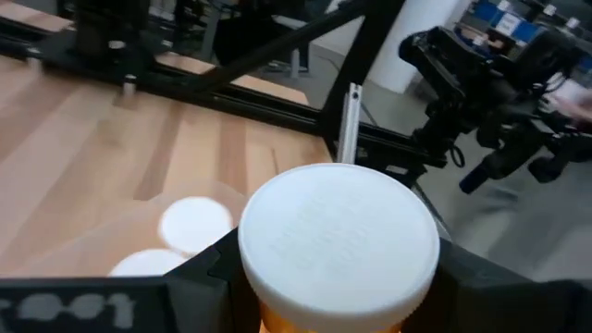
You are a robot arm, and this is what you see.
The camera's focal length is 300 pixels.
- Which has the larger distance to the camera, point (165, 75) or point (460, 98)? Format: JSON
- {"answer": "point (460, 98)"}
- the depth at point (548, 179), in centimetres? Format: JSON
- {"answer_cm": 45.6}
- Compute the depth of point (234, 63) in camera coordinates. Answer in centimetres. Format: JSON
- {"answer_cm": 44.4}
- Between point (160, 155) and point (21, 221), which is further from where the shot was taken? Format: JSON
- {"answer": "point (160, 155)"}
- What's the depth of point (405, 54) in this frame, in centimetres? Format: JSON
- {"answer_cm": 72.0}
